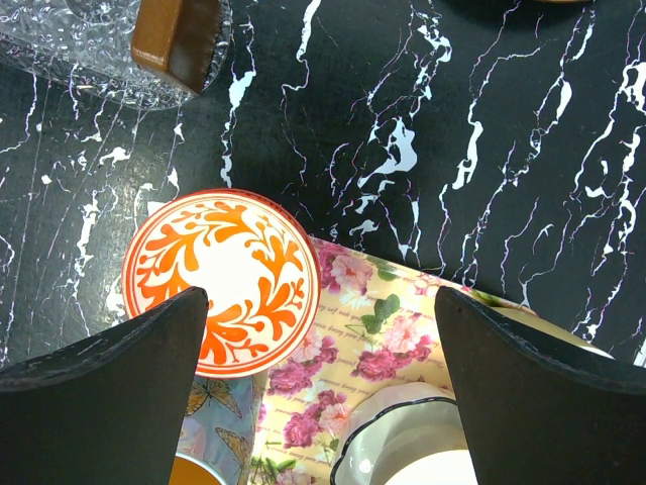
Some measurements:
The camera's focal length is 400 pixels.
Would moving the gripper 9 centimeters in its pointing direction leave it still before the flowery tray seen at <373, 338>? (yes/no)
no
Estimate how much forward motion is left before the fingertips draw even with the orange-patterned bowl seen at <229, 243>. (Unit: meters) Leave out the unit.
0.095
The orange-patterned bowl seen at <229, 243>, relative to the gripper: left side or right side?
left
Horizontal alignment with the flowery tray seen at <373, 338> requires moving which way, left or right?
right
